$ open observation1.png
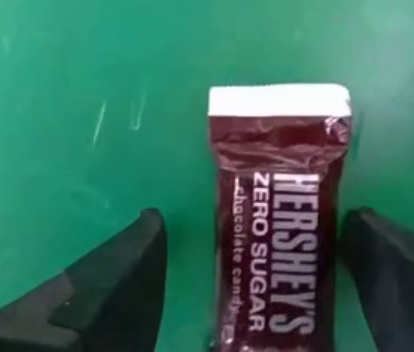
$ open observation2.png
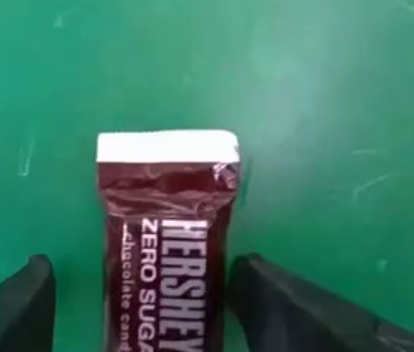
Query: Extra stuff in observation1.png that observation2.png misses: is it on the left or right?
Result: left
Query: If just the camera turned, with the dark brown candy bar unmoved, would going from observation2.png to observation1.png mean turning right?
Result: no
